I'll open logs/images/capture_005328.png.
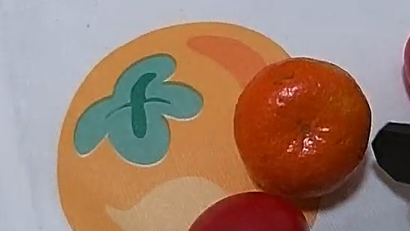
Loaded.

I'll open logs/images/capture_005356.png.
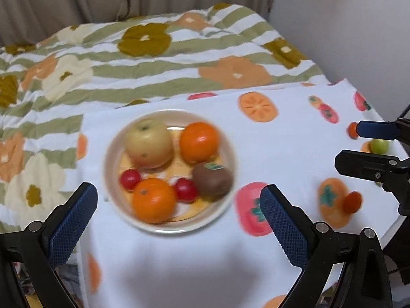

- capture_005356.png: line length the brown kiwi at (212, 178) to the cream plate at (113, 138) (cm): 16.3
